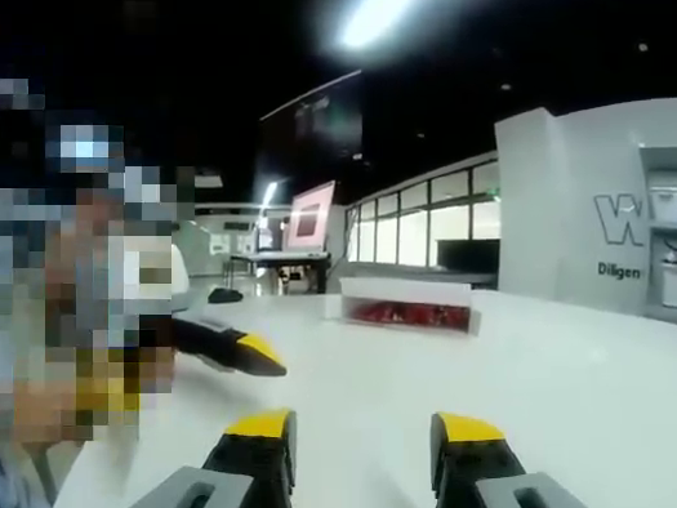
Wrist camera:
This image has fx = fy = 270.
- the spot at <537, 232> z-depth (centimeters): 202.8
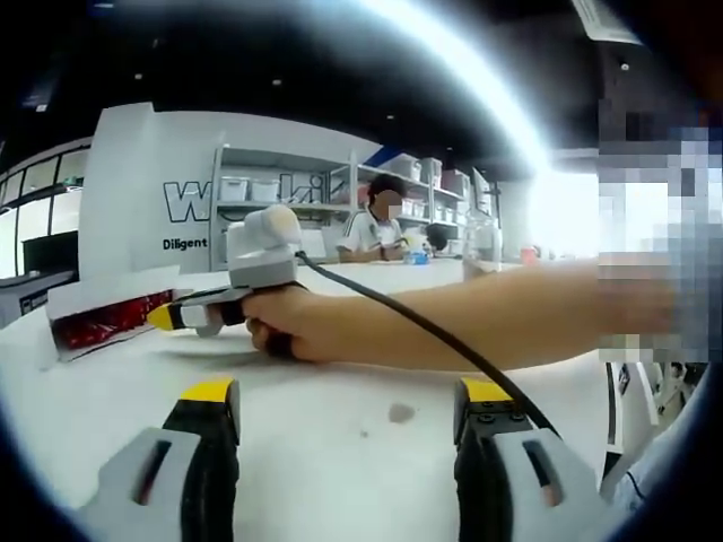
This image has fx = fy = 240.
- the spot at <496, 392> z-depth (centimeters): 8.4
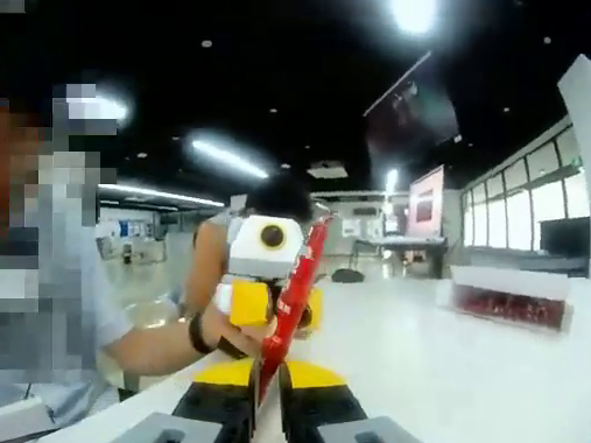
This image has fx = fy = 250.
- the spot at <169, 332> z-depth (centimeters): 27.6
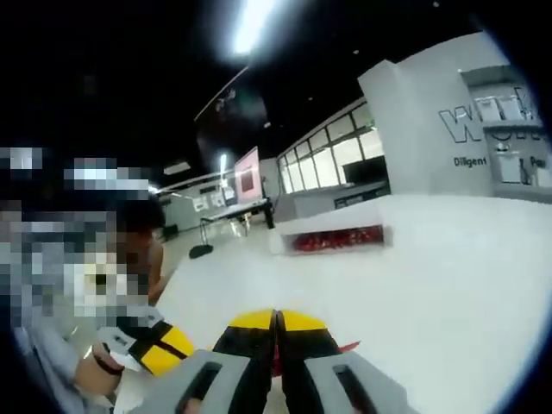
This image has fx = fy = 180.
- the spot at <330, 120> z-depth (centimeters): 361.1
